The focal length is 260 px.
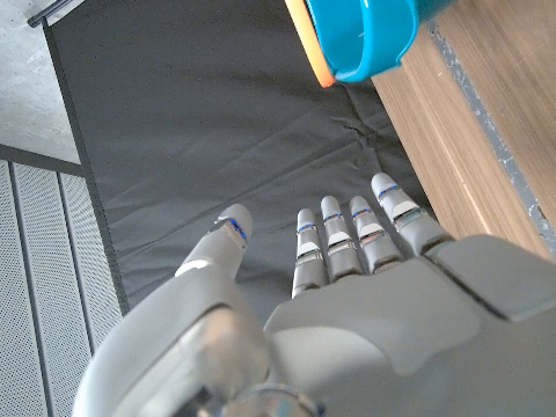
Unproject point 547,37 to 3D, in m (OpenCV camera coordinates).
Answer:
(0.143, -0.083, 0.125)

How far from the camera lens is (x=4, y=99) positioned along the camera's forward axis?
114.8 cm

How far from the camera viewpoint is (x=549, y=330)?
0.139ft

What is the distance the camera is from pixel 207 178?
65.6 cm

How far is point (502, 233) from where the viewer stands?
24.1 centimetres

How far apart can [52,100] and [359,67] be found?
1502 millimetres

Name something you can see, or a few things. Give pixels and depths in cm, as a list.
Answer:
- basket (366, 36): 12.2 cm

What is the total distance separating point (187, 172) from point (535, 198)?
2.167 ft

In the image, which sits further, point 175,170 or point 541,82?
point 175,170

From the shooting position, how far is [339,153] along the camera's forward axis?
1.751 ft

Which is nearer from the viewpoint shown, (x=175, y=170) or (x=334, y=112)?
(x=334, y=112)

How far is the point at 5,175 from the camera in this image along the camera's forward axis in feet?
4.305

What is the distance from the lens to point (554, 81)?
129 millimetres

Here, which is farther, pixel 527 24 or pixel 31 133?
pixel 31 133

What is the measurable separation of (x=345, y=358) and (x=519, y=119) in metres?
0.208

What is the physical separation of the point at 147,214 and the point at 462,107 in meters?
0.722

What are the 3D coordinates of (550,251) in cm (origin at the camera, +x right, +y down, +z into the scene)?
(21.1, 3.1, 17.9)

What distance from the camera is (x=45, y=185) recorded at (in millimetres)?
1422
